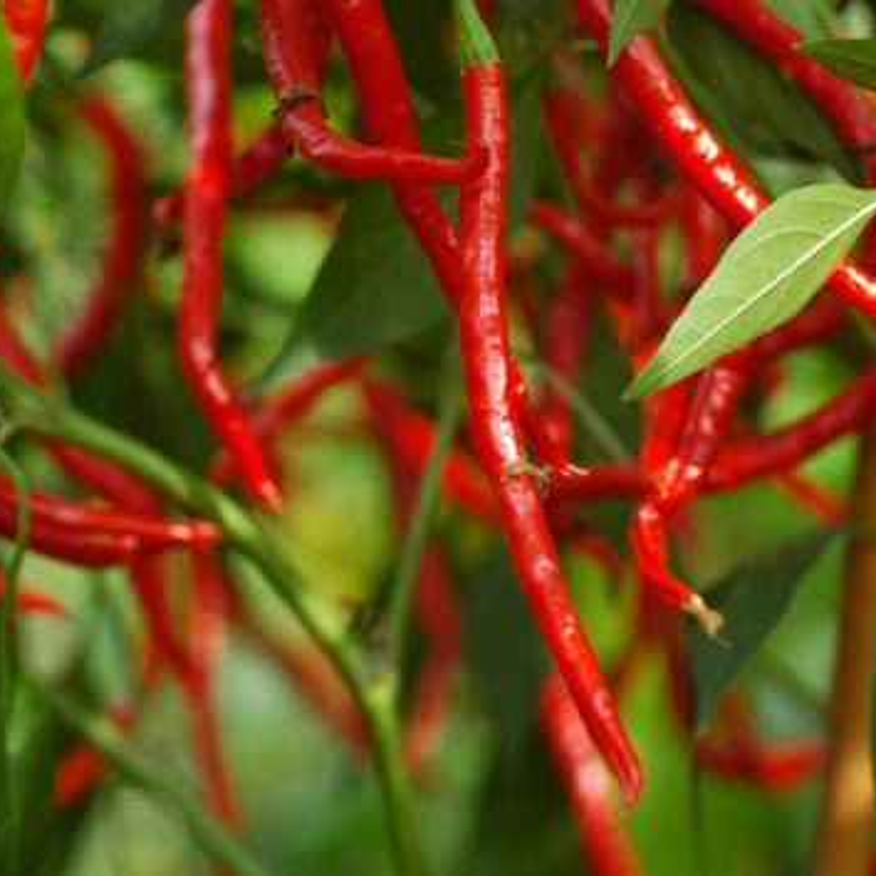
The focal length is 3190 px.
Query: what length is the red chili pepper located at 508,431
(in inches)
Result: In real life, the red chili pepper located at 508,431 is about 4.8 in long.
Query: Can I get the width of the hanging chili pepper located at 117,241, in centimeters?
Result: The width of the hanging chili pepper located at 117,241 is 0.9 cm.
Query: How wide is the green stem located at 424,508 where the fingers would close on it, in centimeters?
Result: The estimated width of the green stem located at 424,508 is 0.4 cm.
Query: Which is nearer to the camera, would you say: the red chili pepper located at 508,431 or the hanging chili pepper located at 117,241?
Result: Of the two, the red chili pepper located at 508,431 and the hanging chili pepper located at 117,241, the one nearest the camera is the red chili pepper.
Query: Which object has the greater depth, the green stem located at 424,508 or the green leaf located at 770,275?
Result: Ranking the green stem located at 424,508 and the green leaf located at 770,275 by depth, the farther comes out as the green stem.
